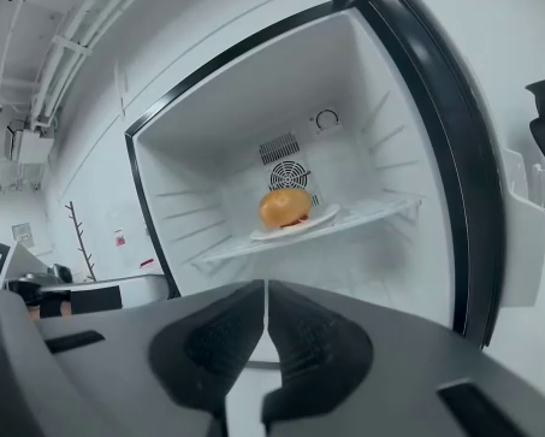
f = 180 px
the point at column 129, row 46 camera distance: 94 cm
the point at column 116, row 101 compared to the point at column 199, row 94, nearer: the point at column 199, row 94
the point at column 165, row 151 camera range: 30 cm
the point at column 165, row 53 vs the point at column 384, row 40 nearer camera: the point at column 384, row 40
the point at column 360, row 171 distance from lens: 35 cm
range the point at column 165, row 151 to the point at column 384, row 40: 37 cm
